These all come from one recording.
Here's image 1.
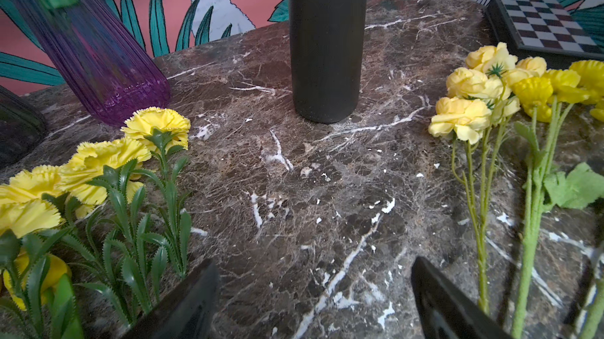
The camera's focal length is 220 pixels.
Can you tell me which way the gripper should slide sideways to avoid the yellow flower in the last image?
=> Left
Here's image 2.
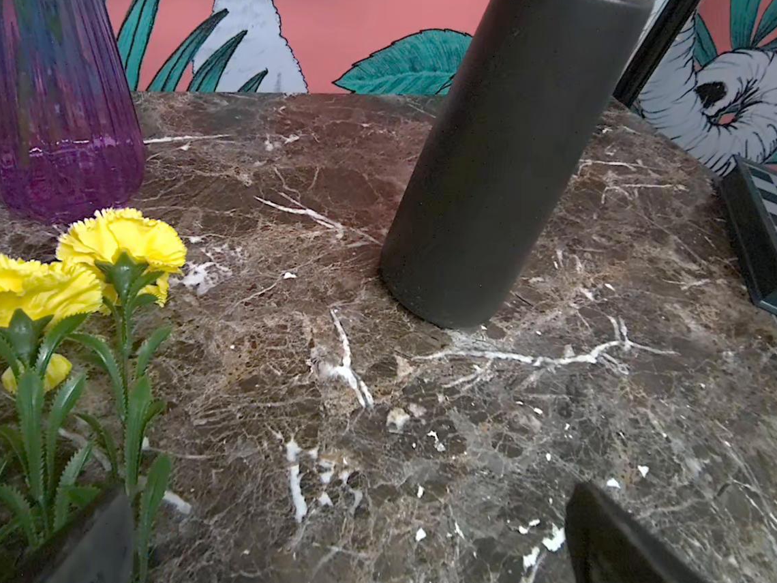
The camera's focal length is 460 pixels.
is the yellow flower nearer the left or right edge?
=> Left
